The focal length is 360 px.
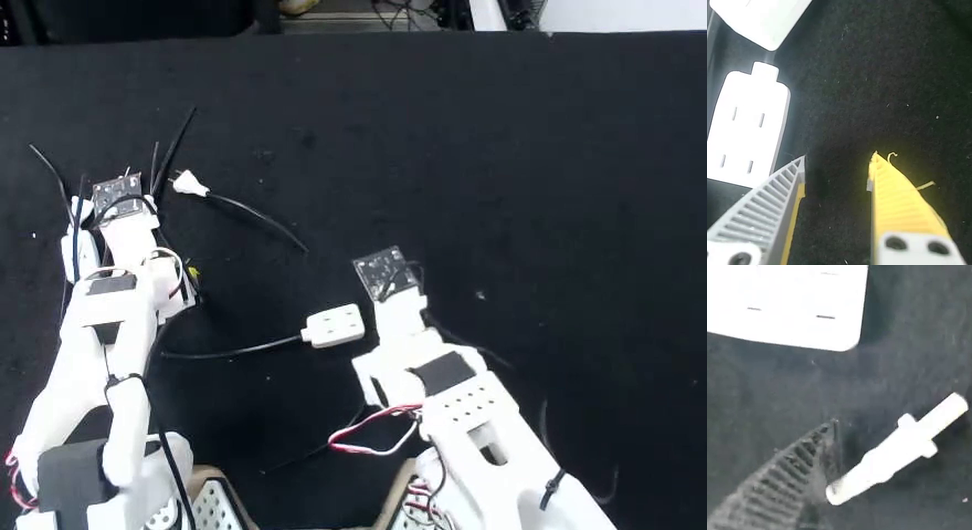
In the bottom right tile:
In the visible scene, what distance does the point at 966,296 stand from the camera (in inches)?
4.47

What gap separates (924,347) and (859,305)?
2.9 cm

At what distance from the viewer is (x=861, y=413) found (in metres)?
0.125

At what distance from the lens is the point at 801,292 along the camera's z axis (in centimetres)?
10.1

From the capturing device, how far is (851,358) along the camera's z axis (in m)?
0.122

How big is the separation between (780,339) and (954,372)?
58 millimetres

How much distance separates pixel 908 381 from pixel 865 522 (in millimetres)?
54

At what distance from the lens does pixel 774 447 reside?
0.131 metres

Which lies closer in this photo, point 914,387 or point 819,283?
point 819,283

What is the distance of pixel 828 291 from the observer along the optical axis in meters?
0.101

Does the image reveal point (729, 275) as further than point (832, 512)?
No

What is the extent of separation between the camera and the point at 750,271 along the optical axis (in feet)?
0.335

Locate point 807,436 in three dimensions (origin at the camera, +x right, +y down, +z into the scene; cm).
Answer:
(-1.0, 1.2, 11.4)

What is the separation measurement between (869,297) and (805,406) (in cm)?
4.3

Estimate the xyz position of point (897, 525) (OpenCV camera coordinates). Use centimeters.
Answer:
(2.1, 4.6, 13.0)

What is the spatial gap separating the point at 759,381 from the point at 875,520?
0.065 meters

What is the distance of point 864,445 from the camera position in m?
0.127

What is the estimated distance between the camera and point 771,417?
130mm

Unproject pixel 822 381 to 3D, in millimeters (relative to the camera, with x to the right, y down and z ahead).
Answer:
(-6, -6, 125)

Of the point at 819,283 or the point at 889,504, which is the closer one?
the point at 819,283

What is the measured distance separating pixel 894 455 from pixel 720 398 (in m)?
0.064
